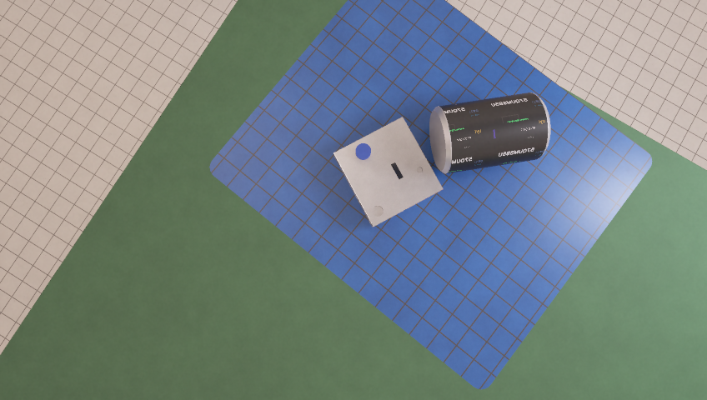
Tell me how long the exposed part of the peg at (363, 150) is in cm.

0.7

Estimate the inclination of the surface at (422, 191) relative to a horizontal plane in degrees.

0

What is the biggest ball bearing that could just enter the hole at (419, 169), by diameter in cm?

0.7

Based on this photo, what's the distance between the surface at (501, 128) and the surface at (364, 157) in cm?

14.5

